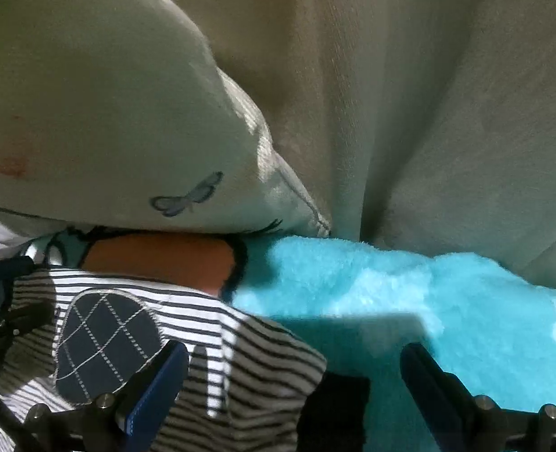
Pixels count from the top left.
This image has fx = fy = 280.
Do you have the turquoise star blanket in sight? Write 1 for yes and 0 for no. 1
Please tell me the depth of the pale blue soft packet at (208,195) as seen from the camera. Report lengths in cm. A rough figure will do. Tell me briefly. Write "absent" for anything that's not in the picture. absent
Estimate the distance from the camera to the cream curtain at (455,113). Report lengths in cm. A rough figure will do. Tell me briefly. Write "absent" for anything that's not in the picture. 10 centimeters from the camera.
